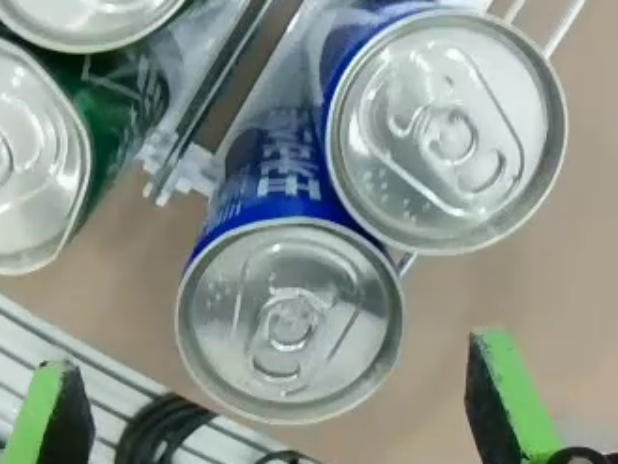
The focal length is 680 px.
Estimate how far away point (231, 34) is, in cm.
25.6
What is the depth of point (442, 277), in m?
0.30
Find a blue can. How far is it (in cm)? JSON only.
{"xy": [288, 320], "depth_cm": 14.4}
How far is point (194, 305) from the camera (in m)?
0.14
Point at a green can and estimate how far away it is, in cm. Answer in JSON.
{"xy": [10, 139], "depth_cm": 12.8}
